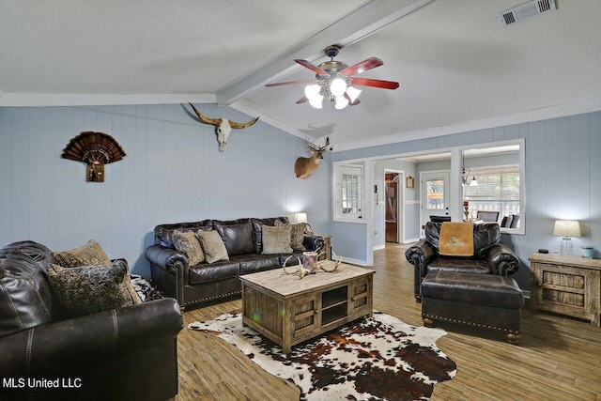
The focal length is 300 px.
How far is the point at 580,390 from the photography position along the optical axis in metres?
2.08

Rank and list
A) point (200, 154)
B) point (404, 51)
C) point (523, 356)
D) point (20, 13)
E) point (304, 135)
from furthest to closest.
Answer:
1. point (304, 135)
2. point (200, 154)
3. point (404, 51)
4. point (523, 356)
5. point (20, 13)

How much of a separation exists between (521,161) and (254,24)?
3.83 meters

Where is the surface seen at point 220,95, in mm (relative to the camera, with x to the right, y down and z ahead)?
(-1249, -1636, 4723)

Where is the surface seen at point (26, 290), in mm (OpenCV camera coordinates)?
(-1413, 465, 1567)

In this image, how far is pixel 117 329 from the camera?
1.62 m

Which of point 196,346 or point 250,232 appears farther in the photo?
point 250,232

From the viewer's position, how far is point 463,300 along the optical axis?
2898mm

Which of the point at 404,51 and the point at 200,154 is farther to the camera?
the point at 200,154

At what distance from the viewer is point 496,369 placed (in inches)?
91.6

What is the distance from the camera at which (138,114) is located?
13.8 feet

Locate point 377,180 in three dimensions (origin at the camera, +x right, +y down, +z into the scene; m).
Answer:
(2.09, -0.53, 8.20)

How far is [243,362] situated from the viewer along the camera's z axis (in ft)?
8.09

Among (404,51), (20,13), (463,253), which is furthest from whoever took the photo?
(463,253)

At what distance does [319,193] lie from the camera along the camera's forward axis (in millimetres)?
6430

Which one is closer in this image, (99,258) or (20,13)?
(20,13)

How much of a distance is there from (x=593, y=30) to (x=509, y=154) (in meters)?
5.78

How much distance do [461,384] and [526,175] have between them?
3.16 m

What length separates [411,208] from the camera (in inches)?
365

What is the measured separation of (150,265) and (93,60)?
2.64 m

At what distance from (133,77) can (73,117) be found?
0.98 meters

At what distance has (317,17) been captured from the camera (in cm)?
265

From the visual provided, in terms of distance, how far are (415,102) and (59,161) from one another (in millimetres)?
4650
